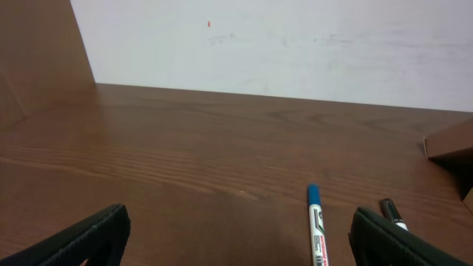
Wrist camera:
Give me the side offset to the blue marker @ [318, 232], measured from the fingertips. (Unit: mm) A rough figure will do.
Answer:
Right by 88 mm.
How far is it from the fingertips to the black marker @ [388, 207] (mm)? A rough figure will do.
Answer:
284 mm.
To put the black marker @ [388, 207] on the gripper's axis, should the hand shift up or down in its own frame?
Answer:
Down.
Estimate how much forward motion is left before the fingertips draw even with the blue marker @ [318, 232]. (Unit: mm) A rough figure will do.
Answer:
117 mm.
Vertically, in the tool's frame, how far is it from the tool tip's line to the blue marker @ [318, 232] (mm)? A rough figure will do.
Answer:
Down by 141 mm.
